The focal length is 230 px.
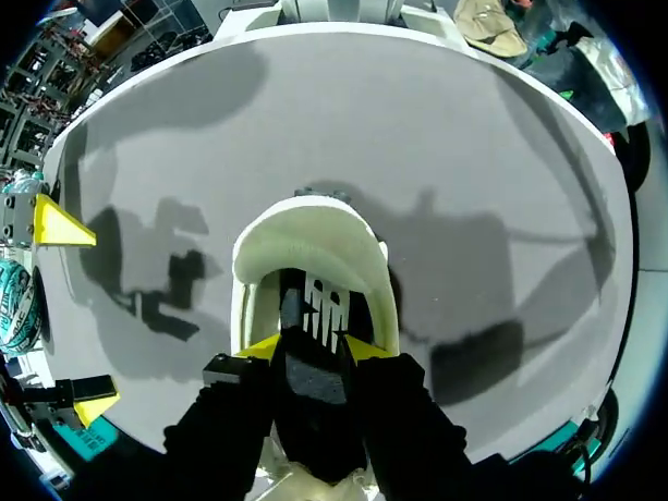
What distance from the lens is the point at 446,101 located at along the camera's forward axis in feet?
0.601

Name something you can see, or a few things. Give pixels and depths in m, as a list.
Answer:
- dark foam insole (310,304): 0.126 m

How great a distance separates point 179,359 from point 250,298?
0.487 ft

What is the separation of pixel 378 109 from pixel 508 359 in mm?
288

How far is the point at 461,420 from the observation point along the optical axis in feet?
0.569

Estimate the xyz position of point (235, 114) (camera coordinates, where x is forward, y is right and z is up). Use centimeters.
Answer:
(18.4, -9.5, 13.4)

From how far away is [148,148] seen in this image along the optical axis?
18.4cm

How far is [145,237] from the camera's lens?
180 millimetres

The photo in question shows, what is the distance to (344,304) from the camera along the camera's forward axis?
0.123 metres

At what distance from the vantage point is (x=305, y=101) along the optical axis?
18.4 cm

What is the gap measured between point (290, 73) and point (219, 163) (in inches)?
4.79

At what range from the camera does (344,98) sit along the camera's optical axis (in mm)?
184

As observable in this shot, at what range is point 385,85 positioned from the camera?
0.604ft

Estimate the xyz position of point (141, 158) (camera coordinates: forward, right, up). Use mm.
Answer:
(184, -225, 110)

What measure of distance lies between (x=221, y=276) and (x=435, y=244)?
0.594 feet
